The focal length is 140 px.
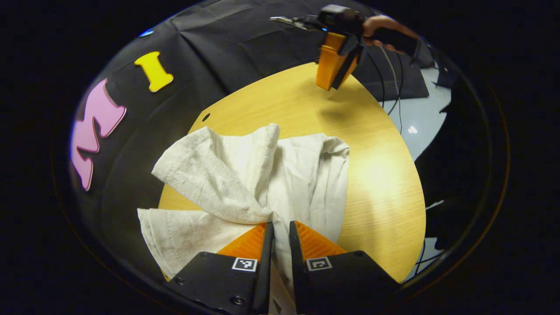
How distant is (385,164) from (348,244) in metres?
0.124

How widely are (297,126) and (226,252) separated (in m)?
0.253

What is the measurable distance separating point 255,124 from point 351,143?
239 millimetres

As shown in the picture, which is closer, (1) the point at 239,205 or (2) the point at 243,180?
(1) the point at 239,205

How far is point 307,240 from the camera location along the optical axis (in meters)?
0.089

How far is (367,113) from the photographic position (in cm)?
20.6

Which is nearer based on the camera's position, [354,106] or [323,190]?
[323,190]

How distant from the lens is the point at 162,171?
9.7cm

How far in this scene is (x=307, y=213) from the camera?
0.134 metres

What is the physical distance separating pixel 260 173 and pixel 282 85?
1.364ft

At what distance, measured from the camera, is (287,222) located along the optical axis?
5.20 inches

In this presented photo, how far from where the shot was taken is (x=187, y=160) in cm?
11.3

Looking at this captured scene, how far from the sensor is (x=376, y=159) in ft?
0.520

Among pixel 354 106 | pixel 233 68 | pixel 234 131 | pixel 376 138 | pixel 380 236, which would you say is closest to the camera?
pixel 380 236

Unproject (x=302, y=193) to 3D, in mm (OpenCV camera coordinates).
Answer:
(24, 40, 141)

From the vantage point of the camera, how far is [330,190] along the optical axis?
14.5 centimetres

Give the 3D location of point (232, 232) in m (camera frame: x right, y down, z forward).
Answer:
(-0.052, 0.090, 0.127)

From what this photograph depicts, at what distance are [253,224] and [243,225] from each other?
13 mm

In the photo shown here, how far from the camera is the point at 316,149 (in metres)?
0.159

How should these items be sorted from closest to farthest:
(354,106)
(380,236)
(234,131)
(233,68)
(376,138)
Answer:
1. (380,236)
2. (376,138)
3. (354,106)
4. (234,131)
5. (233,68)

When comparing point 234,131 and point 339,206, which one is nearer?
point 339,206

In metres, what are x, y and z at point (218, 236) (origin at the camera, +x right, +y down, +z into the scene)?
(-0.068, 0.096, 0.123)

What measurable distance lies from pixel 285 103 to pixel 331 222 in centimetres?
32.0
